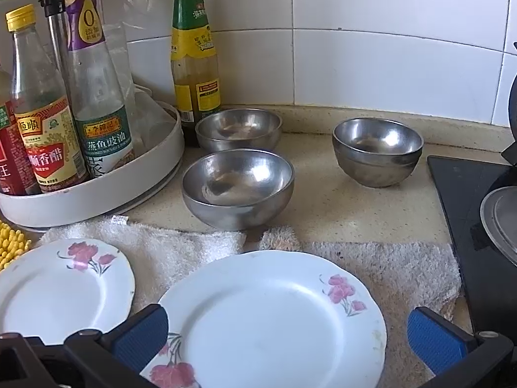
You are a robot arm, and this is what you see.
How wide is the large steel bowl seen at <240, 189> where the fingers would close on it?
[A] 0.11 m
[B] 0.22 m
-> A
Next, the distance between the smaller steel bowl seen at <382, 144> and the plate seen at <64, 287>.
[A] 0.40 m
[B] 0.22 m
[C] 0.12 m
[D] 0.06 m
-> A
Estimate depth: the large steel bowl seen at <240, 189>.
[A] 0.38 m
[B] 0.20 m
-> A
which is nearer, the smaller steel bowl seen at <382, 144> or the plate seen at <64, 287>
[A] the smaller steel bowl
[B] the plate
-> B
